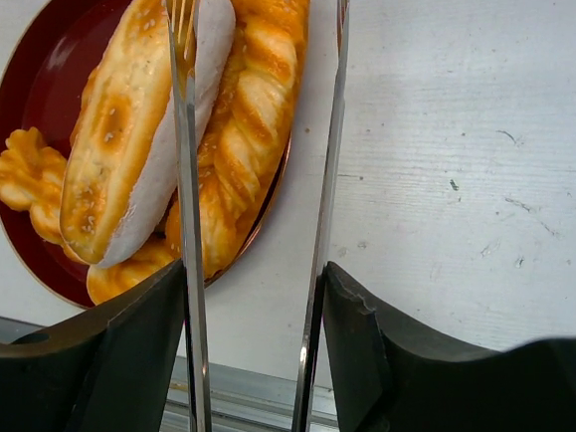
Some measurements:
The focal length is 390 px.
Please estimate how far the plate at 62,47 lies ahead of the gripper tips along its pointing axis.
29.1 centimetres
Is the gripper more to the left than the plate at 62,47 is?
No
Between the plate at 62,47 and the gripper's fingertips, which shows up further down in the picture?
The gripper's fingertips
